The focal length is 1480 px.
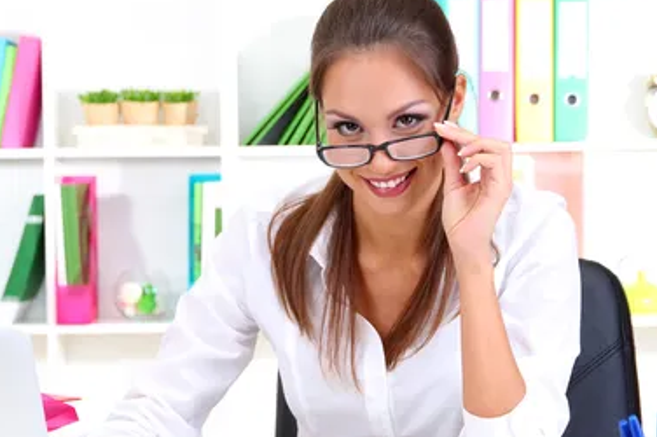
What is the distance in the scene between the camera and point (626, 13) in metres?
3.59

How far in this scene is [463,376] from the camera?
5.46 feet

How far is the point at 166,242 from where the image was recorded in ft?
11.6

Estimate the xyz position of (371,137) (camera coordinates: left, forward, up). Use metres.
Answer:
(-0.05, 1.78, 0.10)

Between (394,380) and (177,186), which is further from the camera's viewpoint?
(177,186)

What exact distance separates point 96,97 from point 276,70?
17.5 inches

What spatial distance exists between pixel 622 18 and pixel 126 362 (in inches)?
57.2

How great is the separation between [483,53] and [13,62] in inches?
42.4

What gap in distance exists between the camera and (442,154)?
175cm

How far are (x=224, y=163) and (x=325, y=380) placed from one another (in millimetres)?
1544

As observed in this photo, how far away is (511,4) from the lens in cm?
337

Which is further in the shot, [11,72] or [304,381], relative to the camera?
[11,72]

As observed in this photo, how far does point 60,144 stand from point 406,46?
1866 millimetres

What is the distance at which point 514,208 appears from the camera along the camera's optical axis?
1907 millimetres

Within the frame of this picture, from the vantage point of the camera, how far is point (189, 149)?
3.38 metres

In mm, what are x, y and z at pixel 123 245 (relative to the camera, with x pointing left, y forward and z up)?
(496, 3547, -65)

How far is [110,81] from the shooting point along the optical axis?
355 centimetres

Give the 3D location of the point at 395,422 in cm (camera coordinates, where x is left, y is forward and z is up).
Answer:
(-9, 192, -27)

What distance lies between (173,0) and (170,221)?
53 cm

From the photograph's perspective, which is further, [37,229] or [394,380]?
[37,229]

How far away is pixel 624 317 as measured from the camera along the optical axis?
2.03 metres
